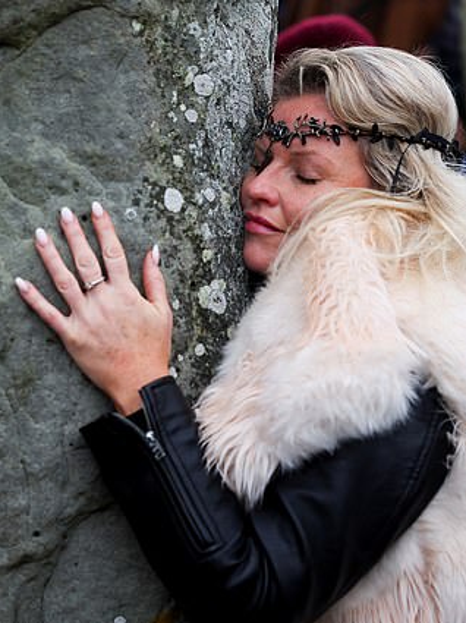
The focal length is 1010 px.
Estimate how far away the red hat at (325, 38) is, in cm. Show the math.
Edges: (274, 55), (373, 35)
True size ≈ 30.3 cm
Size in pixels = √((373 - 274)² + (55 - 35)²) = 101 px
Depth = focal length × true size / size in pixels = 1010 × 30.3 / 101 = 303.0 cm
